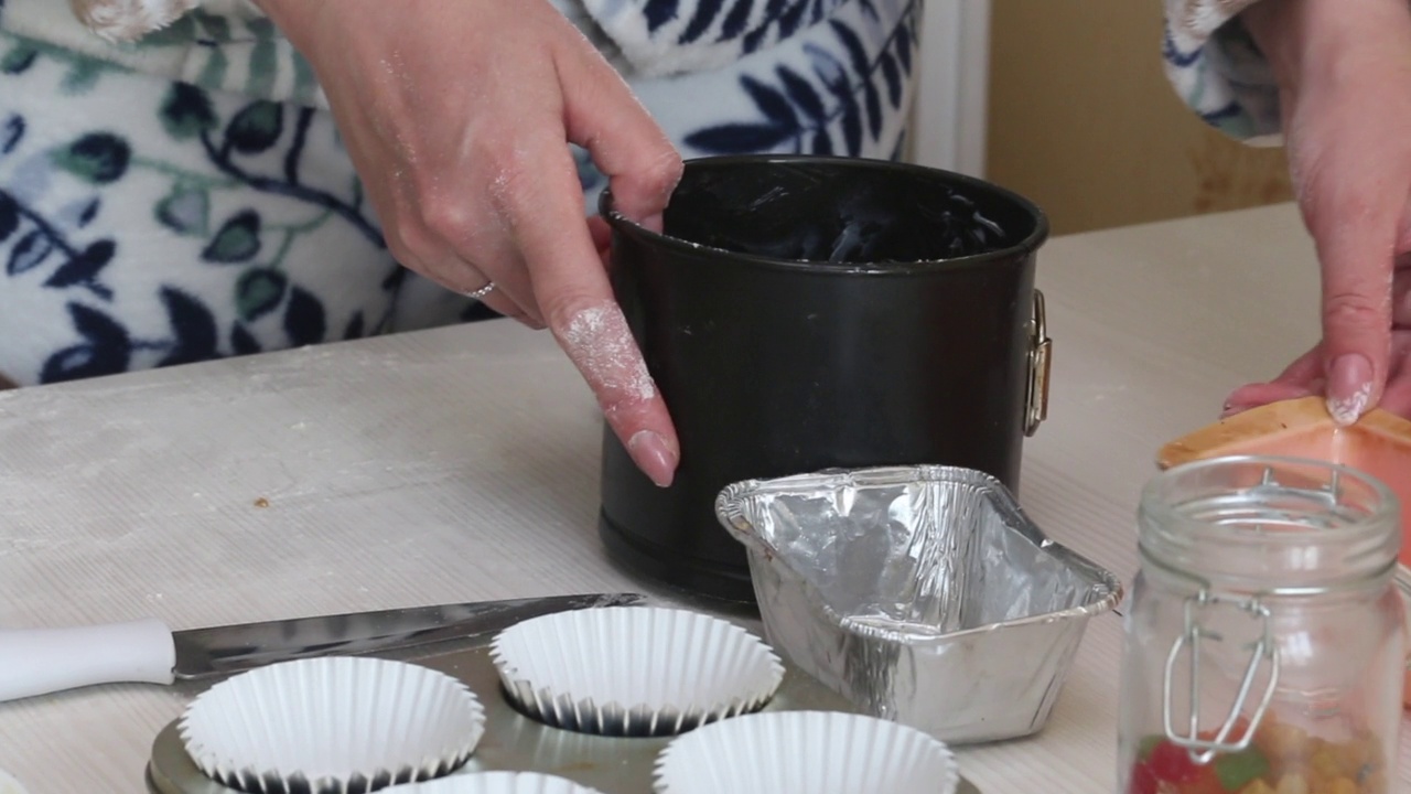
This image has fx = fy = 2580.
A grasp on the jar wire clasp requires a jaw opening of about 2 centimeters.
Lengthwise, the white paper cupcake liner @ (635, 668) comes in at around 7 centimeters.
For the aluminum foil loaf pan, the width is 7 centimeters.
